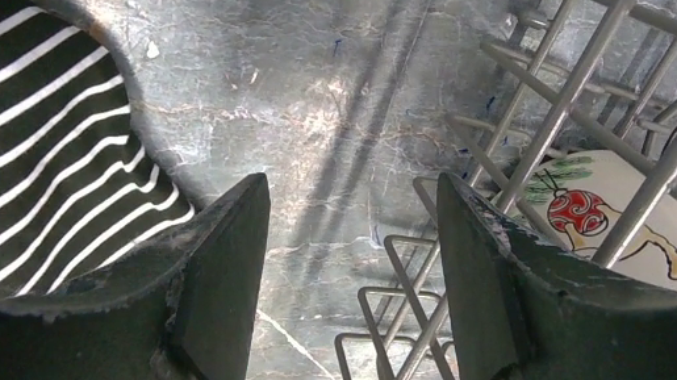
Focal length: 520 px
[request] I'm aiming for the striped cloth @ <49, 188>: left or right from here?
[reply] left
[request] How far back from the lens is the striped cloth @ <49, 188>?
[reply] 143 millimetres
